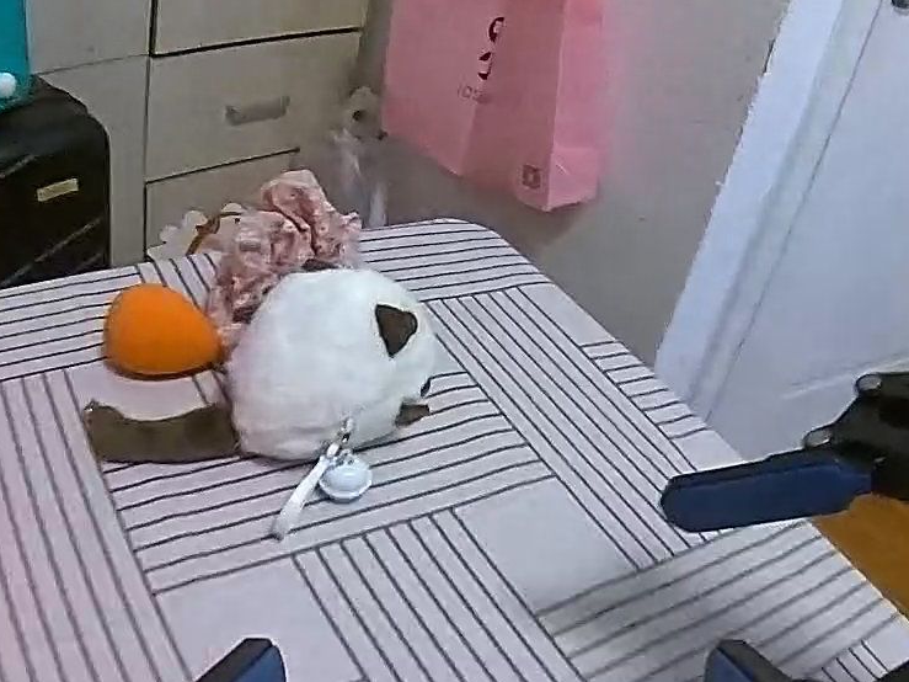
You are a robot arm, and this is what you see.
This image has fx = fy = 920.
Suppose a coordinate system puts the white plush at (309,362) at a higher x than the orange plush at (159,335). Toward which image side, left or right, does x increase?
right
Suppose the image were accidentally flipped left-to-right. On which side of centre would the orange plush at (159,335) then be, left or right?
right
